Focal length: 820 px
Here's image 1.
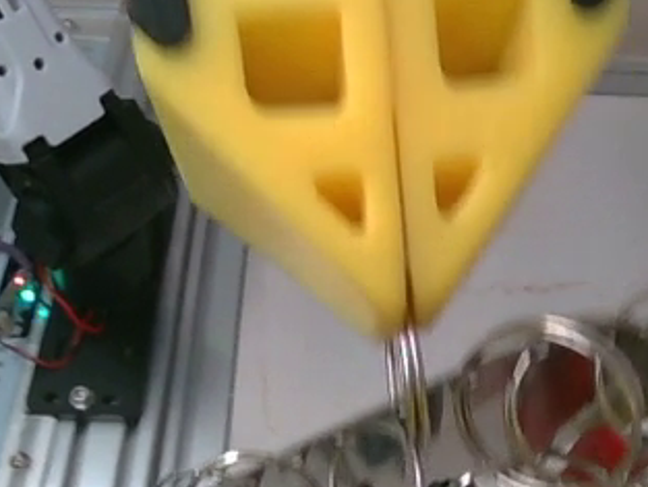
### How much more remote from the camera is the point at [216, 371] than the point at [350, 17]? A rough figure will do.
43 cm.

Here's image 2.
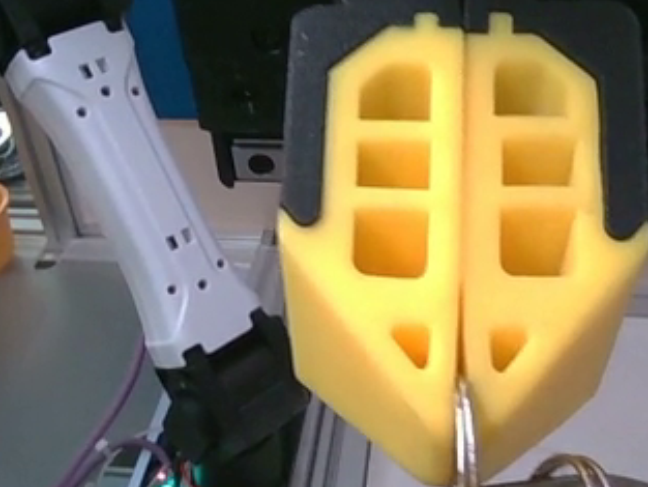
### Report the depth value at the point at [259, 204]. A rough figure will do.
81 cm.

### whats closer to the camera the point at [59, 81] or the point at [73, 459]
The point at [59, 81].

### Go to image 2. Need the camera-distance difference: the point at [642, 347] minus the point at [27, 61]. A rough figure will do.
23 cm.

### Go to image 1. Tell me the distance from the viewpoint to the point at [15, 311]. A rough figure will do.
52 cm.

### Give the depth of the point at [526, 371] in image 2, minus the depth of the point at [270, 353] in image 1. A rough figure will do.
-41 cm.

